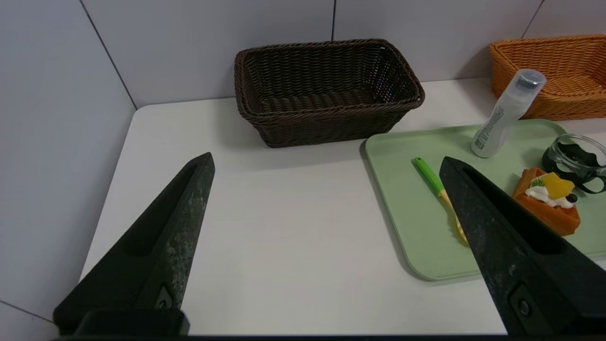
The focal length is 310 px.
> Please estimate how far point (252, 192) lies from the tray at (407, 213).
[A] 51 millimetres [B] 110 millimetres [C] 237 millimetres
[C]
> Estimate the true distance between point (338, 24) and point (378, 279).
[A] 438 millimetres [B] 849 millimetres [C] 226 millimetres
[A]
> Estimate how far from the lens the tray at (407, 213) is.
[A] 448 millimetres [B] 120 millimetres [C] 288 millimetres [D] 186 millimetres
[A]
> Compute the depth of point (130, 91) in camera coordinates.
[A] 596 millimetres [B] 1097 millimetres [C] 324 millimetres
[A]
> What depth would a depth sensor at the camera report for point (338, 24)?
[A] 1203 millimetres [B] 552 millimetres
[B]
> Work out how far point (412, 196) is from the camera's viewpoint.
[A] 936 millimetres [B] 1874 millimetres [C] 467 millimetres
[C]
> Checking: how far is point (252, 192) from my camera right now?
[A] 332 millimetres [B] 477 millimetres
[B]
